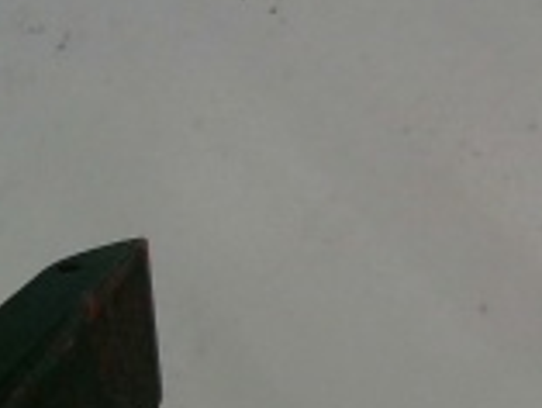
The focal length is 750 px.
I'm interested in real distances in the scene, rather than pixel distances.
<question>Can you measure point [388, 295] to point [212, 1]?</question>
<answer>Roughly 0.147 m.</answer>
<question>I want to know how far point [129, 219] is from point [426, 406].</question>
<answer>Best guess: 0.143 m.</answer>
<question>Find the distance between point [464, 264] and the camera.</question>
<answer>Depth: 0.285 m.</answer>
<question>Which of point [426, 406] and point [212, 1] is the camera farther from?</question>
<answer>Point [212, 1].</answer>
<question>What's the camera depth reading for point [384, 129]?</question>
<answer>0.303 m or so.</answer>
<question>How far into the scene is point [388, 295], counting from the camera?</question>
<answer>The camera is 0.291 m from point [388, 295].</answer>
